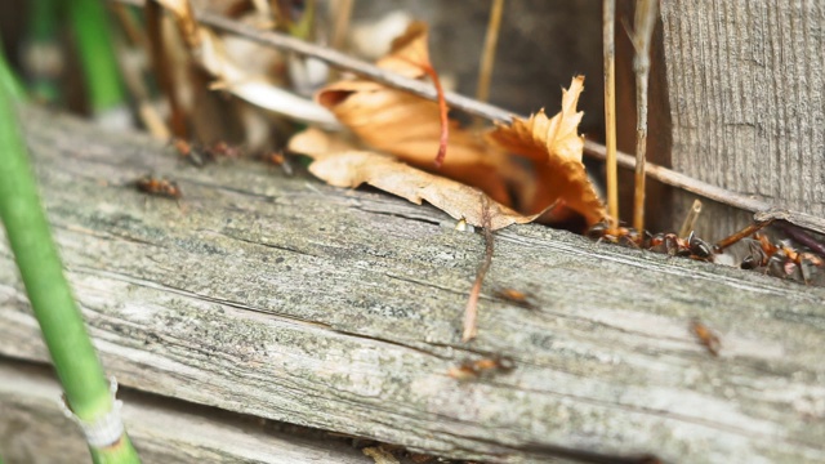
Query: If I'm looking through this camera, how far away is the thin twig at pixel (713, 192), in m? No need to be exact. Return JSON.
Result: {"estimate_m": 0.14}
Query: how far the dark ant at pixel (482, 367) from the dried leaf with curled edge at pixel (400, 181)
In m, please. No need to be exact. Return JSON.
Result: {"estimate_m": 0.03}
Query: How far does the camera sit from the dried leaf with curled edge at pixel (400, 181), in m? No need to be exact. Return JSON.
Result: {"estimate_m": 0.15}
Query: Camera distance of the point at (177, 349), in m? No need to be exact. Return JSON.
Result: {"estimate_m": 0.14}
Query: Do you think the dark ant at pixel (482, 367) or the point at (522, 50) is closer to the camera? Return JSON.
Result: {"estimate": "dark ant at pixel (482, 367)"}
